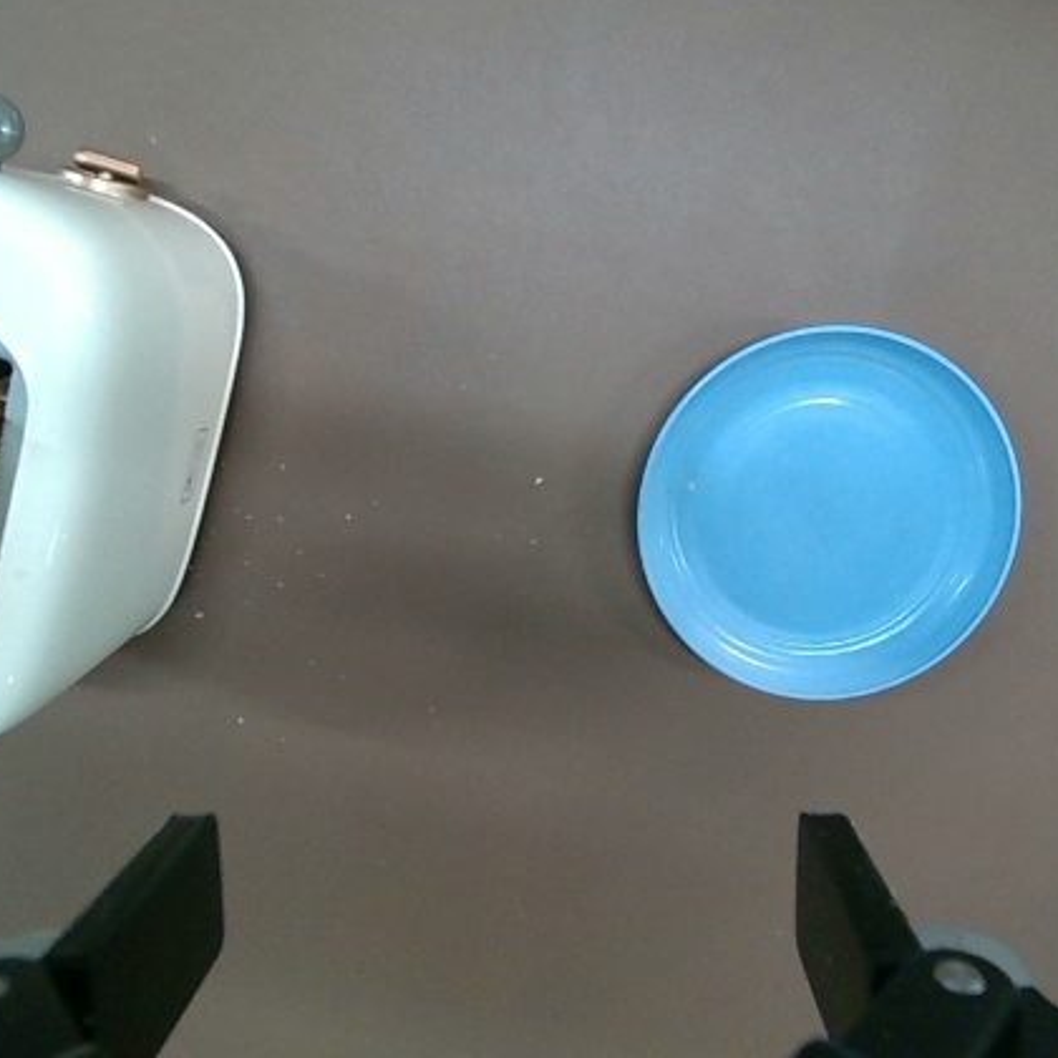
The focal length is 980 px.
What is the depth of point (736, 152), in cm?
49.5
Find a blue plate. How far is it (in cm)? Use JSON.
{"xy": [832, 479], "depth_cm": 52.1}
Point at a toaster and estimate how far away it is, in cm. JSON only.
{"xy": [76, 288], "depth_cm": 34.6}
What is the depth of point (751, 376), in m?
0.506
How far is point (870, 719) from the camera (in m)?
0.553
